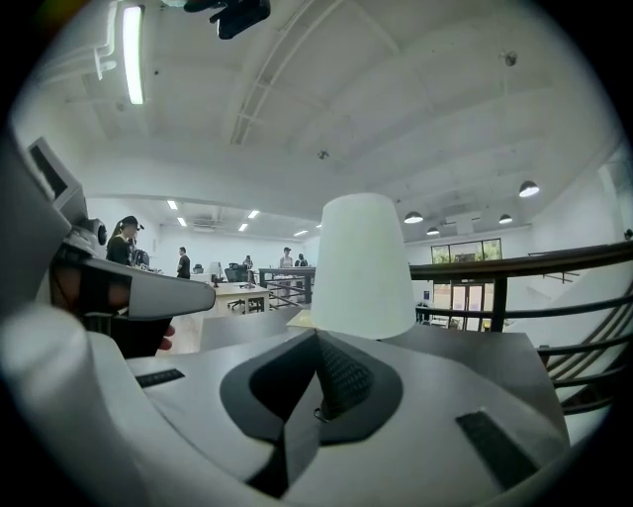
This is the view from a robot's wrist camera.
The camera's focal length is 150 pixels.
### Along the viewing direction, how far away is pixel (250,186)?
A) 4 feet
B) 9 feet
B)

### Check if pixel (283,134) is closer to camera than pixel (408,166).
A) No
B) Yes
B)

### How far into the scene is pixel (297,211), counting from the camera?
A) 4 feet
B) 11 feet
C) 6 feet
B)

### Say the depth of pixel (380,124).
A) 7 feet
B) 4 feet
A)

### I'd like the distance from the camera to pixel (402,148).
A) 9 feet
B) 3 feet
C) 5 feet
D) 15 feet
A)

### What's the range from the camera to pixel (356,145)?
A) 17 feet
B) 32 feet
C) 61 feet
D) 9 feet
D)

